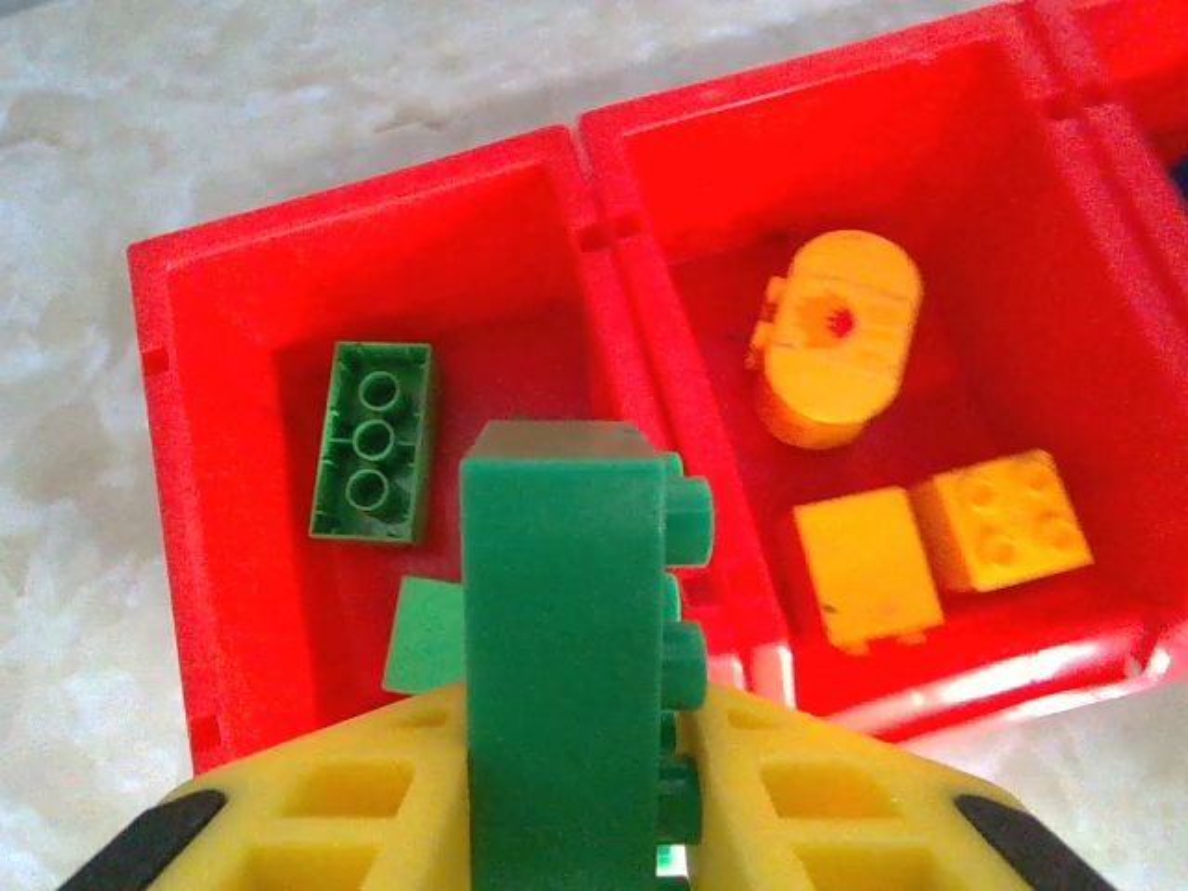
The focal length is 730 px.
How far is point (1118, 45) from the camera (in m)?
0.204
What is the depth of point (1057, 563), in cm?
19.0
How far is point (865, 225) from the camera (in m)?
0.257
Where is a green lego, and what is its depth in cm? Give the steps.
Pixel: (381, 407)
Edges: (366, 539), (385, 344)
Apparent span = √((385 − 366)² + (539 − 344)²) = 196 px
True span ≈ 6.3 cm
Depth = focal length × true span / apparent span = 730 × 6.3 / 196 = 23.5 cm
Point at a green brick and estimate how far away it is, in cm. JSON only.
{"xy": [427, 654], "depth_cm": 20.2}
